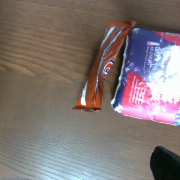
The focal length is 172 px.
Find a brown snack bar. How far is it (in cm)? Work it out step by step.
Position in the image: (104, 63)
Edges: (86, 111), (124, 21)
Span in the image = sqrt((124 - 86)**2 + (111 - 21)**2) = 98 px
Physical span ~ 17.1 cm
Distance from the camera = focal length * physical span / span in the image = 172 * 17.1 / 98 = 30.0 cm
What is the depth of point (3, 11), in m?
0.350
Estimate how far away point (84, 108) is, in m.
0.273
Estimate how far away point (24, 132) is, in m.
0.321
